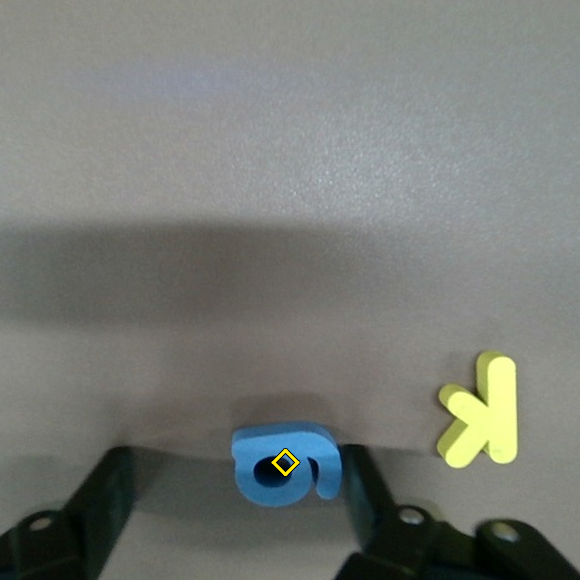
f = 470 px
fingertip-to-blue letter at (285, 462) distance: 2.7 centimeters.
